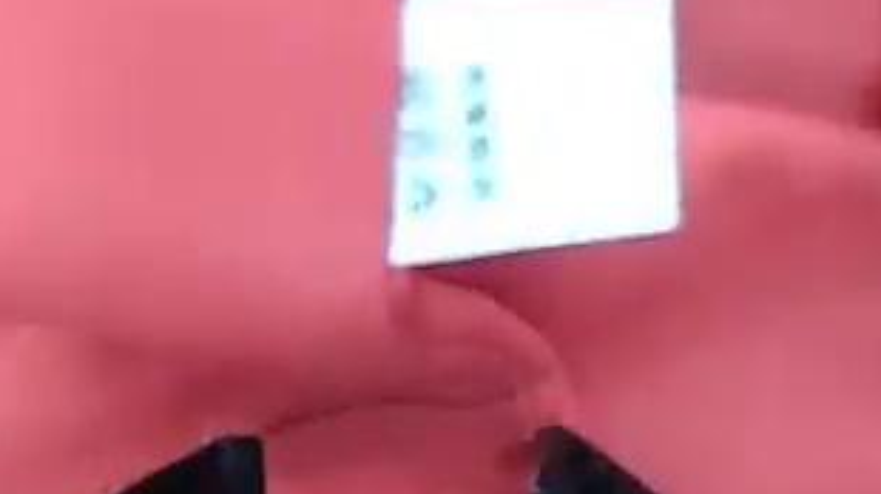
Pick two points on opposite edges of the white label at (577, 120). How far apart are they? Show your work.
Physical size ≈ 2.6 cm
Endpoints: (395, 125), (677, 118)
Size in the image = √((677 - 395)² + (125 - 118)²) = 282 px
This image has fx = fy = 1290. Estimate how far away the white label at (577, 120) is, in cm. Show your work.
Depth = focal length · physical size / size in the image = 1290 · 2.6 / 282 = 11.9 cm
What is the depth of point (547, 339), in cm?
13.4
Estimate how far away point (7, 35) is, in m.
0.118
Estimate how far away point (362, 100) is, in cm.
12.2
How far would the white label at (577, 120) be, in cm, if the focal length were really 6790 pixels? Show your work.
Depth = focal length · physical size / size in the image = 6790 · 2.6 / 282 = 62.6 cm
